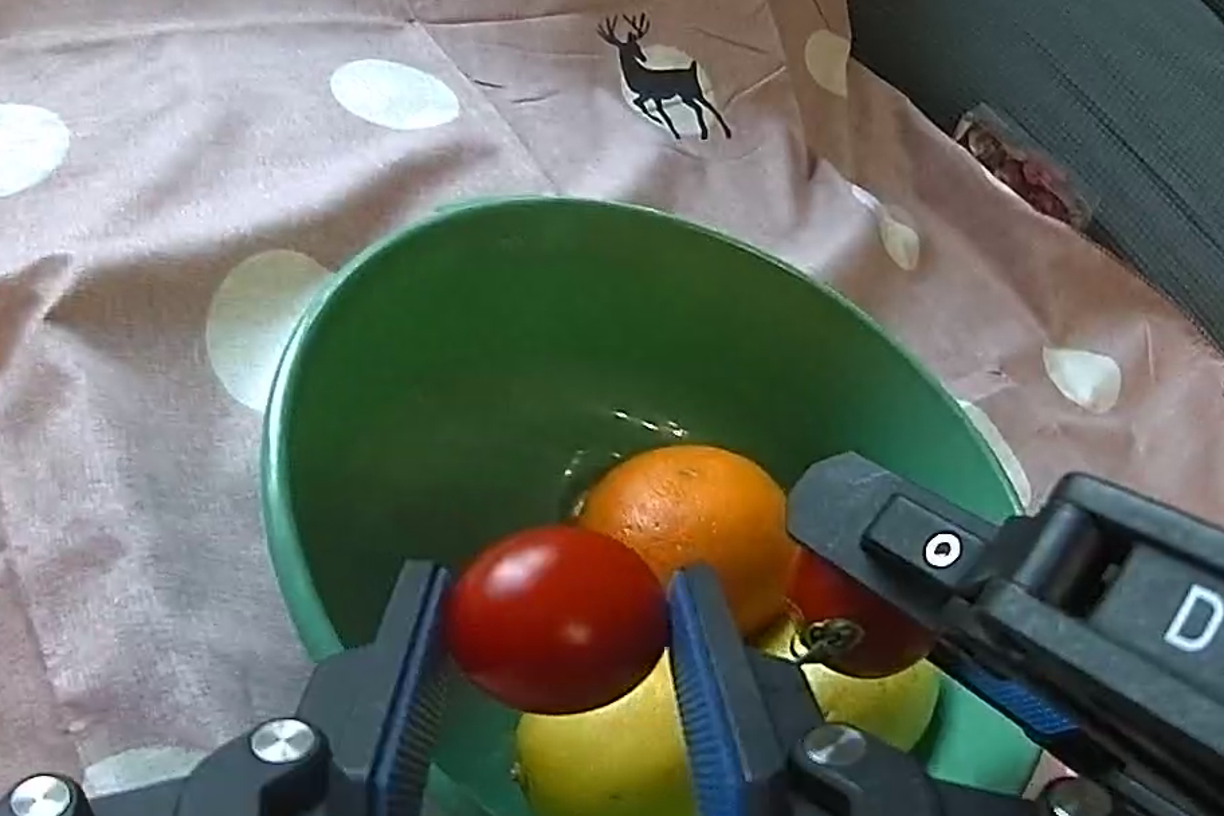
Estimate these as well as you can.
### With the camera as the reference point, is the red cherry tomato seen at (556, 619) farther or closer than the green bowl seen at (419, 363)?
closer

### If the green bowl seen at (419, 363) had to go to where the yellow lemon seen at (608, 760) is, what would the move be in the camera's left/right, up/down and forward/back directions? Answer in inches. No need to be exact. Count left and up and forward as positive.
[-2, -3, -2]

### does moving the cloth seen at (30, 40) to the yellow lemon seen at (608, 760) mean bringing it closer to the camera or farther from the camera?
closer

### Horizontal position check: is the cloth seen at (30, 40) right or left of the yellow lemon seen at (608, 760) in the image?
left

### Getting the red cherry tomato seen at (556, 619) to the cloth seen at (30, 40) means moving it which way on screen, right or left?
left

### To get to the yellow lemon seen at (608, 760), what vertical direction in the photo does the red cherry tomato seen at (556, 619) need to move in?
down

